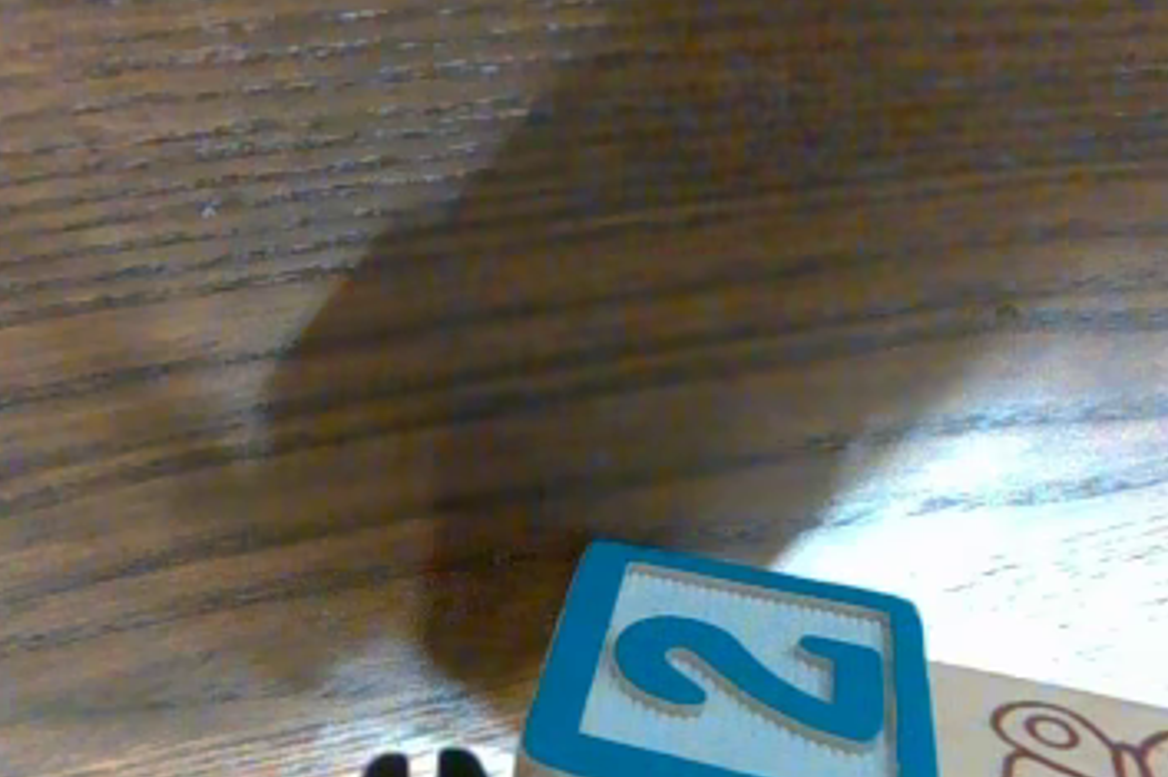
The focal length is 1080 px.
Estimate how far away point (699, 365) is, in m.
0.10
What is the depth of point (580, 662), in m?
0.09
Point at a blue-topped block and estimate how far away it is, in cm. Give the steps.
Location: (732, 695)
Opposite edges: (553, 641), (932, 736)
Apparent size = √((932 − 553)² + (736 − 641)²) = 391 px
Physical size ≈ 3.0 cm
Distance = focal length × physical size / apparent size = 1080 × 3.0 / 391 = 8.3 cm
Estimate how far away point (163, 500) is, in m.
0.09
